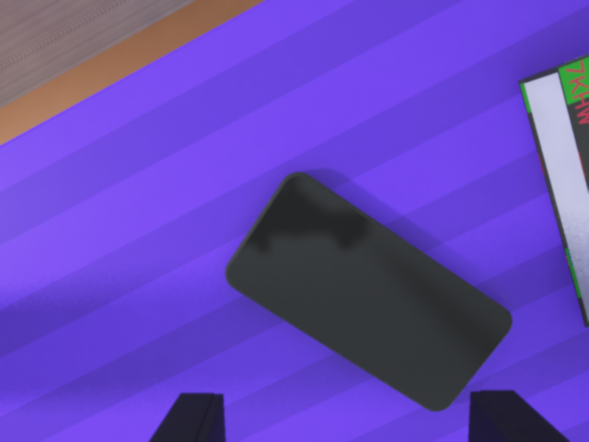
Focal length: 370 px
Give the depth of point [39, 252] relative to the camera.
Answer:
19.9 cm.
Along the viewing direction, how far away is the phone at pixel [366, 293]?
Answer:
19.7 cm.
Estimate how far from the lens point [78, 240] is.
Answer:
19.8 cm.
